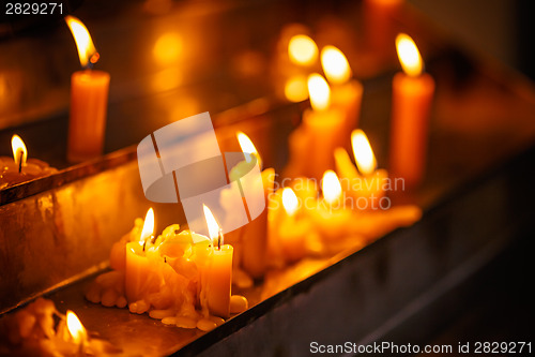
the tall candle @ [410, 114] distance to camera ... 52.6 centimetres
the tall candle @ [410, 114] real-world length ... 7.3 centimetres
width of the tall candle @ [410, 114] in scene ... 1.9 centimetres
